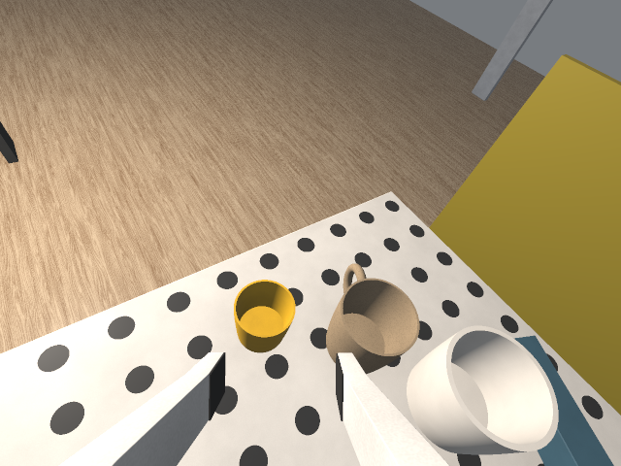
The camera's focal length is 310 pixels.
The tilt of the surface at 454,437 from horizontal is 88 degrees.
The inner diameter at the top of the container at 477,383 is 8.7 cm.
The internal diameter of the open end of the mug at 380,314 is 7.2 cm.
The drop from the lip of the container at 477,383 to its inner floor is 8.0 cm.
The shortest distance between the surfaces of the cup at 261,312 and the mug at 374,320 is 3.8 cm.
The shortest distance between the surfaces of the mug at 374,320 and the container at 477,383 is 2.4 cm.
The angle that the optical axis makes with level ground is 50 degrees.
